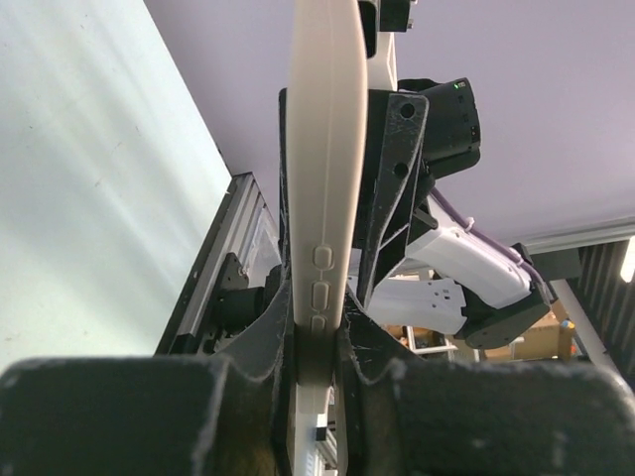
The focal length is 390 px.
From the surface at (x=520, y=54) to the surface at (x=174, y=168) it is 0.543 metres.
The scene depth at the surface at (x=440, y=324) is 0.501 metres.
Relative to the camera, the surface at (x=65, y=96) sits at a depth of 0.359 metres.
The camera sees the surface at (x=520, y=54) at a depth of 0.591 metres.
From the lens, the surface at (x=404, y=106) is about 0.216 metres away.
Out of the surface at (x=174, y=168) and the surface at (x=314, y=46), closest to the camera is the surface at (x=314, y=46).
The camera sees the surface at (x=25, y=140) at a depth of 0.310 metres.
